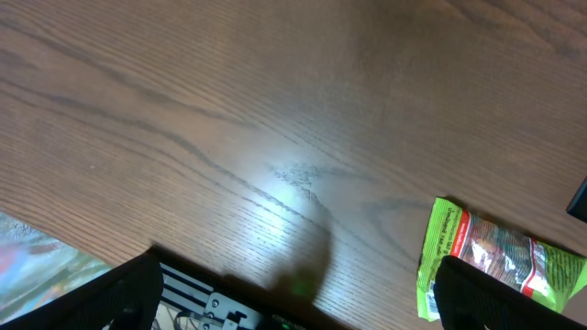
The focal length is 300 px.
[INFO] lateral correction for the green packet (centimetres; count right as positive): +24.5
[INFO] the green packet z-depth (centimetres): 29.0
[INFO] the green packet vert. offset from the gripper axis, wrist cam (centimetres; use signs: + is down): +14.9
